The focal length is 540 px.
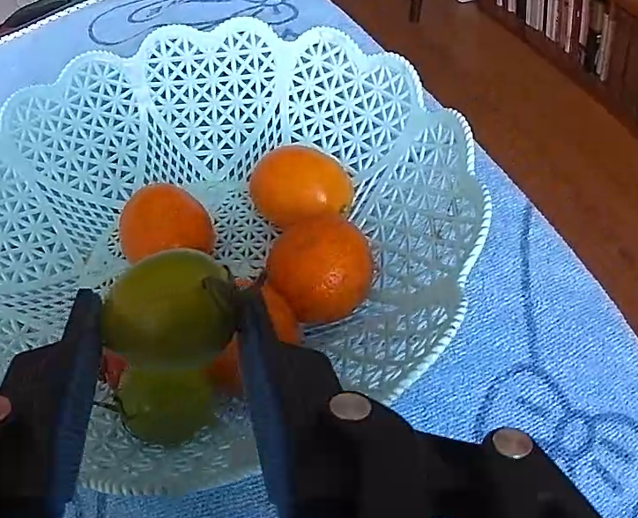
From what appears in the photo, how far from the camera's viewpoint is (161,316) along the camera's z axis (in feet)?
0.353

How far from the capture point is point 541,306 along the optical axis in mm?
198

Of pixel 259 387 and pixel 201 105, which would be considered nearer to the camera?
pixel 259 387

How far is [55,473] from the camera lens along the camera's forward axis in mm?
68

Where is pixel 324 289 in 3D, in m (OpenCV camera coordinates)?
(0.002, 0.010, 0.178)

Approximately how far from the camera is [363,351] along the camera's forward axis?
0.174 m

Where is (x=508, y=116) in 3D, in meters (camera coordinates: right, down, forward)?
(0.516, -0.346, 1.343)

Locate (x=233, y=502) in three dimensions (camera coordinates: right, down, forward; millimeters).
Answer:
(-22, 79, 162)

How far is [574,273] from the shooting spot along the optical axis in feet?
0.678

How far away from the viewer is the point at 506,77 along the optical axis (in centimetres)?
145.1

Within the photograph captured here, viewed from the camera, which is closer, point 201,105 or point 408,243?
point 408,243

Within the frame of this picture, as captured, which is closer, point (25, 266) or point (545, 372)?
point (545, 372)

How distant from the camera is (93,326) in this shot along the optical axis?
0.338ft

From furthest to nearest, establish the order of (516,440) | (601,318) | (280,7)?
(280,7)
(601,318)
(516,440)

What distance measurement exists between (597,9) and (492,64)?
0.379m

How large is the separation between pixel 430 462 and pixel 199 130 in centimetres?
21.2

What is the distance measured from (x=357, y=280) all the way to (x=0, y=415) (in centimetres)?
12.7

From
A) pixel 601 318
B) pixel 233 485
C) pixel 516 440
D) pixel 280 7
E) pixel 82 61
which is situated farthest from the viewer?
pixel 280 7

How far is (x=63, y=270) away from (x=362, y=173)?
0.449ft

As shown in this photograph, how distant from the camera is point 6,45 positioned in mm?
393

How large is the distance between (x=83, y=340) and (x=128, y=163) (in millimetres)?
173

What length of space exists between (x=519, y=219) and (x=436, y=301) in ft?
0.279

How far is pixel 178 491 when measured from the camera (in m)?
0.113
